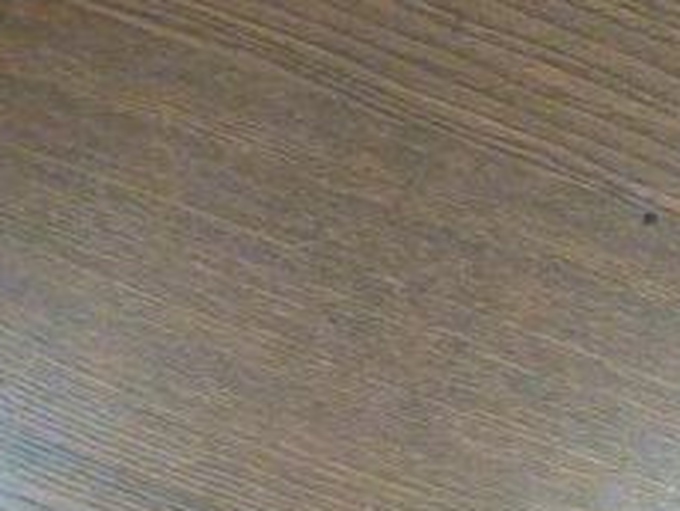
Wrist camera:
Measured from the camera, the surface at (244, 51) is 0.27 meters away.
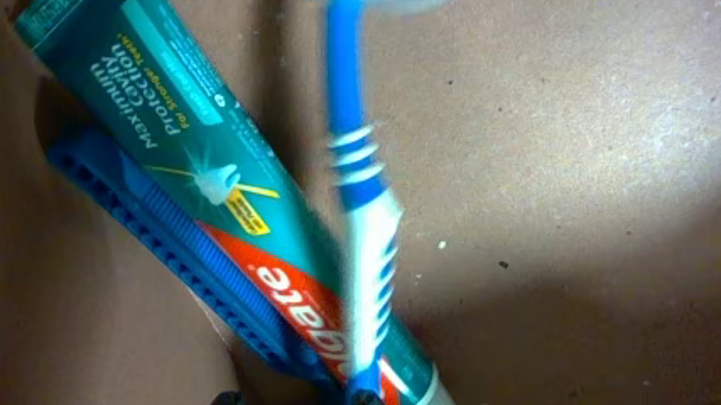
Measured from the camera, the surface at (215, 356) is 0.14 meters away.
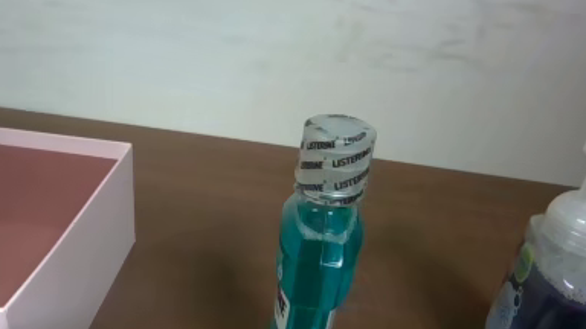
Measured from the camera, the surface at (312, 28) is 0.58 meters away.
